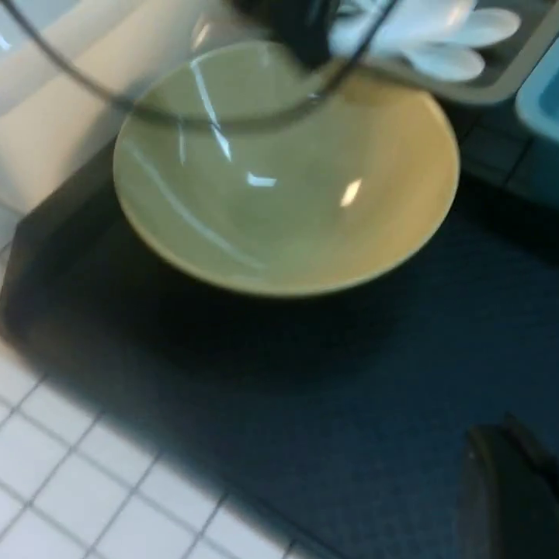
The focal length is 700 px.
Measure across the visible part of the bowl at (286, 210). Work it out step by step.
Real span ≈ 22.1 cm
Edges: (122, 126), (440, 225)
Apparent span = √((440 - 122)² + (225 - 126)²) = 333 px
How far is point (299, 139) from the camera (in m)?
0.529
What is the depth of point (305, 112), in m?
0.525
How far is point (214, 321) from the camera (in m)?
0.487
